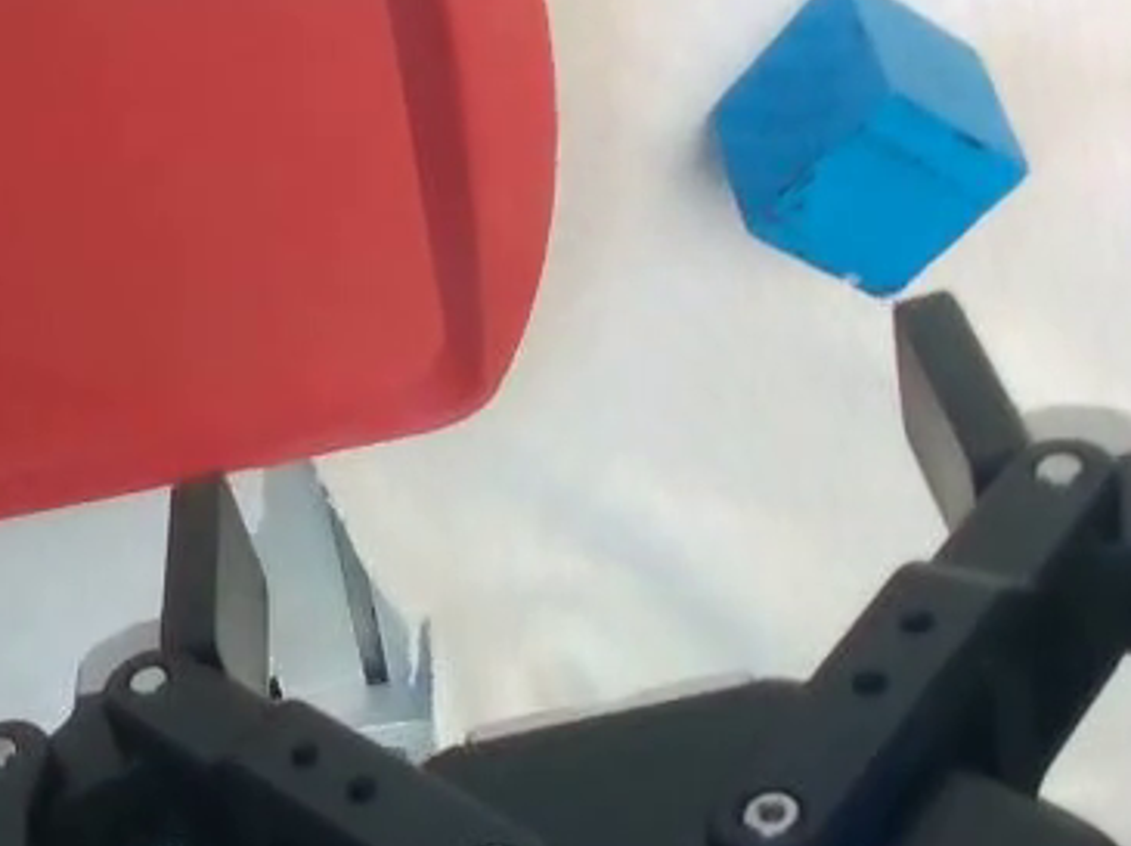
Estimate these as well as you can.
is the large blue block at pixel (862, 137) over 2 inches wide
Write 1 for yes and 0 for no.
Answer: 1
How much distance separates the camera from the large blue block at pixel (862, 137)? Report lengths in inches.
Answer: About 17.7 inches.
